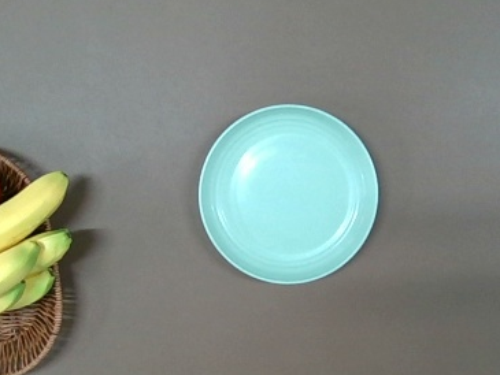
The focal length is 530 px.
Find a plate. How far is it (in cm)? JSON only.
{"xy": [289, 185], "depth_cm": 60.7}
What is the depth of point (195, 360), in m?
0.647
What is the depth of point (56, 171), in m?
0.617
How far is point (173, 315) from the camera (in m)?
0.639
